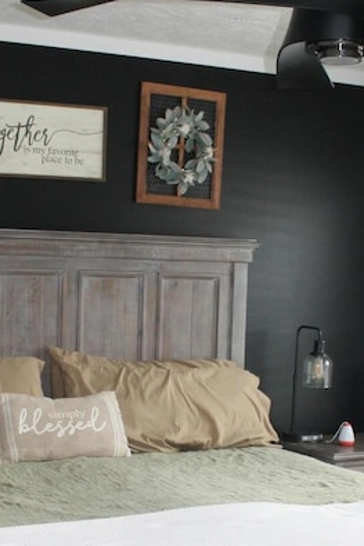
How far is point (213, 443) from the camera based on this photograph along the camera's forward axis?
4.41m

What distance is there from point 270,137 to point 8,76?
129cm

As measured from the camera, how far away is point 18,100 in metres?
4.68

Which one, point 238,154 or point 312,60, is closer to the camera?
point 312,60

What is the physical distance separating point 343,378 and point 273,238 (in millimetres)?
813

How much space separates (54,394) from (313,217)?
5.40 feet

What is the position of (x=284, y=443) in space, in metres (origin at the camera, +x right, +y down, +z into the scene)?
(0.47, 0.77, 4.94)

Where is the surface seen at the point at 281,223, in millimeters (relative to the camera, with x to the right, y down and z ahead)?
(476, -233, 5311)

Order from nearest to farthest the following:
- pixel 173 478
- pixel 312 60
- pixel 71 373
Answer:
1. pixel 312 60
2. pixel 173 478
3. pixel 71 373

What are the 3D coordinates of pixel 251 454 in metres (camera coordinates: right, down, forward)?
(0.28, 0.72, 4.32)

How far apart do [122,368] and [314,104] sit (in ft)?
5.62

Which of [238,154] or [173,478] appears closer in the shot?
[173,478]

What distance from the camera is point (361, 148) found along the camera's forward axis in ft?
18.1

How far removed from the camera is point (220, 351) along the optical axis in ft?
16.5

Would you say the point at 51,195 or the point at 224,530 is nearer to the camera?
the point at 224,530

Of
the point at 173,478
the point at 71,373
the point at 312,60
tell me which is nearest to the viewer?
the point at 312,60

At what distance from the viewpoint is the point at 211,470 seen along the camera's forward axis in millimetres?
3926

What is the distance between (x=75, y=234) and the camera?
469cm

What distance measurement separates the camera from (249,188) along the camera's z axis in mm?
5226

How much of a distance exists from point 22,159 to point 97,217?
0.42m

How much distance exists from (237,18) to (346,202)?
1406 mm

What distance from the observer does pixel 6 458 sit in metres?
3.91

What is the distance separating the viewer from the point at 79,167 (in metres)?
4.82
